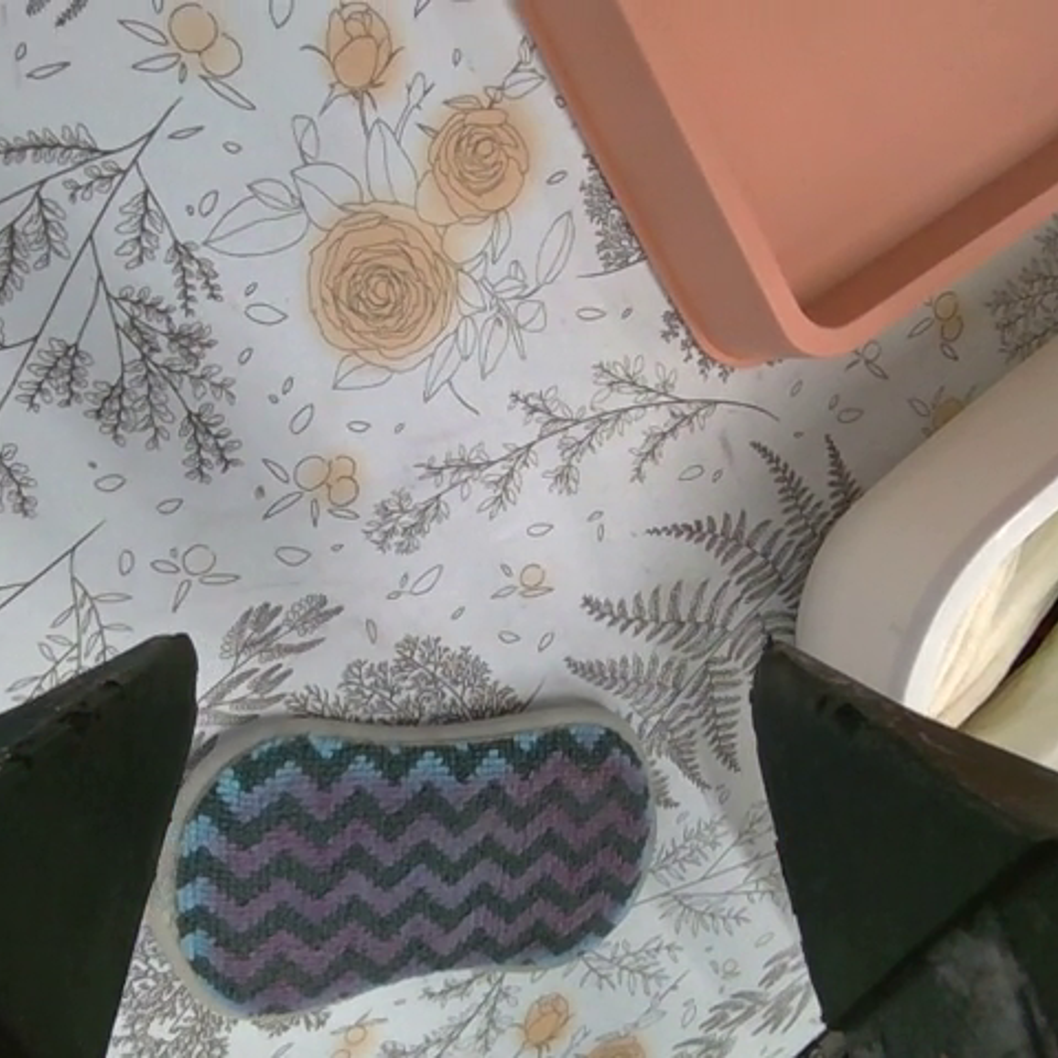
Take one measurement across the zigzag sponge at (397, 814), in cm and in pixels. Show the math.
Real size ≈ 7.8 cm
Edge pixels: (392, 723), (407, 980)
Size in pixels = sqrt((407 - 392)^2 + (980 - 723)^2) = 257 px
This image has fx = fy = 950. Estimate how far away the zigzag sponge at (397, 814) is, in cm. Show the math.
Distance from the camera = focal length * real size / size in pixels = 950 * 7.8 / 257 = 28.8 cm
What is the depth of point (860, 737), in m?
0.105
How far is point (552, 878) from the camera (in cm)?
28.7
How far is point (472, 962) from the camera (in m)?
0.285
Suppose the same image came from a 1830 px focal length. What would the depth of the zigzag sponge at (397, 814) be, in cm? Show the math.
Distance from the camera = focal length * real size / size in pixels = 1830 * 7.8 / 257 = 55.5 cm
